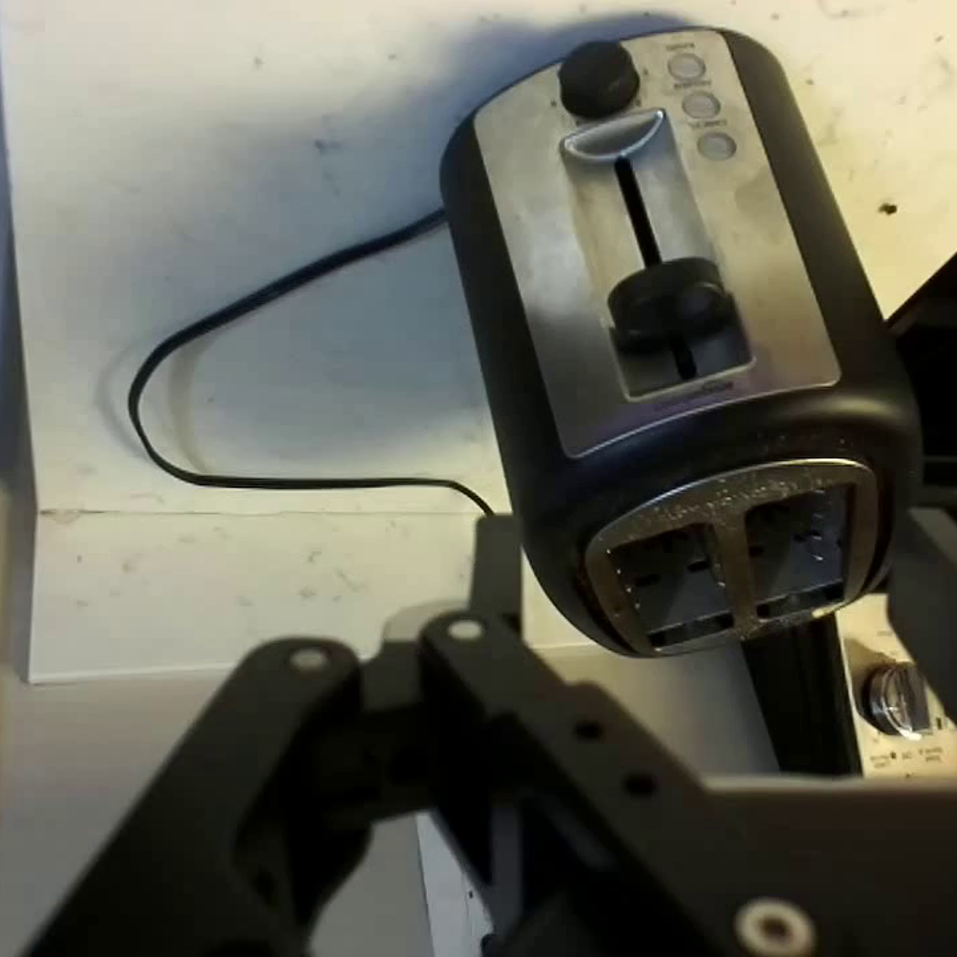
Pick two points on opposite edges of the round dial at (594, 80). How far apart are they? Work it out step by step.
Real size ≈ 2.6 cm
Endpoints: (561, 94), (633, 66)
Size in the image = sqrt((633 - 561)^2 + (94 - 66)^2) = 77 px
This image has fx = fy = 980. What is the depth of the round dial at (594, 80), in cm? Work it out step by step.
Distance from the camera = focal length * real size / size in the image = 980 * 2.6 / 77 = 33.1 cm
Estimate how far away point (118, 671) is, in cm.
59.0
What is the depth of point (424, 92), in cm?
39.2
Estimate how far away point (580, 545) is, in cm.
31.6
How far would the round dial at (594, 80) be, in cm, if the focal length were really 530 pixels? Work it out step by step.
Distance from the camera = focal length * real size / size in the image = 530 * 2.6 / 77 = 17.9 cm
